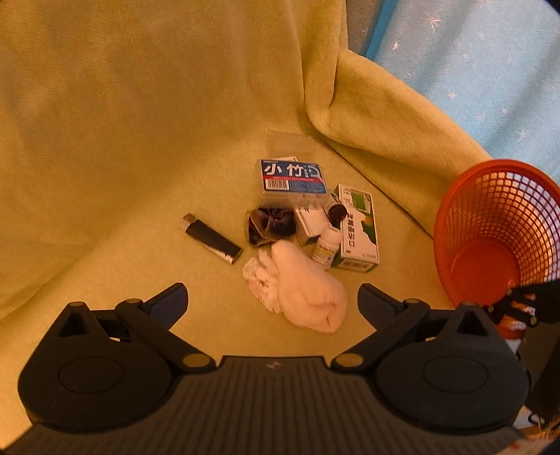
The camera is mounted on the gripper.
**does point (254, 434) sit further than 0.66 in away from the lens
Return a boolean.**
true

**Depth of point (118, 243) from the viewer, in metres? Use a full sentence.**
The camera is separated from point (118, 243) by 0.280 m.

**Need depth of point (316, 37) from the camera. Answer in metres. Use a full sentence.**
From where the picture was taken, point (316, 37) is about 0.324 m away.

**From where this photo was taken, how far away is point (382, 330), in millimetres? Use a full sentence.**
From where the picture was taken, point (382, 330) is about 75 mm away.

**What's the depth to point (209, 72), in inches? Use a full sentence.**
Measured from the camera, point (209, 72) is 9.9 in away.

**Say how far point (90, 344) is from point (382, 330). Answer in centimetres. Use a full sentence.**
The vector from point (90, 344) to point (382, 330) has a length of 9.1 cm.

